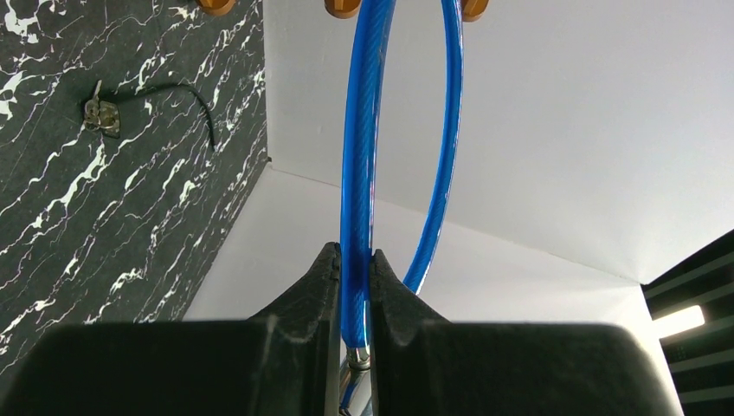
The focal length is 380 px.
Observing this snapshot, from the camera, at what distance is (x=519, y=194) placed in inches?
31.14

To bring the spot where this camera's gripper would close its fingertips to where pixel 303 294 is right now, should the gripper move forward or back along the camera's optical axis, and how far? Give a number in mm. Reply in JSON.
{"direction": "back", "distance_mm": 55}

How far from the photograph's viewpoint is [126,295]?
45.2cm

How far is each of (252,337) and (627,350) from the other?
34 millimetres

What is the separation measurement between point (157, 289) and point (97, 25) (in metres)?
0.357

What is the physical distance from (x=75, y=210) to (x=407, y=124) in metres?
0.560

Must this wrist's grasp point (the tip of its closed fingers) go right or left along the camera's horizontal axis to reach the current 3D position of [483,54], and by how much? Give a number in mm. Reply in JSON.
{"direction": "right", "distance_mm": 195}

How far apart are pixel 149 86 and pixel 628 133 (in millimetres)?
713

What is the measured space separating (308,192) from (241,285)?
27.5 cm

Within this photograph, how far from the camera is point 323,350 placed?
0.073m

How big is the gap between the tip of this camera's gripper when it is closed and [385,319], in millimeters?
72

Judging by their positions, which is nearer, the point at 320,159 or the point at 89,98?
the point at 89,98

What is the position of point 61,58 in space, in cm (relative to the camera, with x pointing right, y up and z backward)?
(-21.9, 11.2, -27.1)

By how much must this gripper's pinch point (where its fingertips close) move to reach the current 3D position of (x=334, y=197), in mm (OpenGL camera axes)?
(-60, 53, -765)

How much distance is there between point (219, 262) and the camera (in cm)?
75.3

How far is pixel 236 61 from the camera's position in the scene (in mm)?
561

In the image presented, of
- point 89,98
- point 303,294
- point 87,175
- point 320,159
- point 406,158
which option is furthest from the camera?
point 320,159

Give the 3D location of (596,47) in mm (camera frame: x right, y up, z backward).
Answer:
(341, 237, -533)

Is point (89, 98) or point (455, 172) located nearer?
point (89, 98)

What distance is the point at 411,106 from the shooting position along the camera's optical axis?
70.2 centimetres

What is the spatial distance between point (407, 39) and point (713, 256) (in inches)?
87.07

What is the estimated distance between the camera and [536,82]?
59.5cm

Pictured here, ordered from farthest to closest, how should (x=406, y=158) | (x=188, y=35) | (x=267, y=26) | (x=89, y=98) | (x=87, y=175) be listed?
(x=406, y=158) > (x=267, y=26) > (x=188, y=35) > (x=87, y=175) > (x=89, y=98)

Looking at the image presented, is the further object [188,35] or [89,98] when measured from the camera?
[188,35]

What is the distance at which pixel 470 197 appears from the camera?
83.1cm

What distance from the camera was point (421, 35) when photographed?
0.594m

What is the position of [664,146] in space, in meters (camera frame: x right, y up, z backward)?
(0.516, 0.111, -0.627)
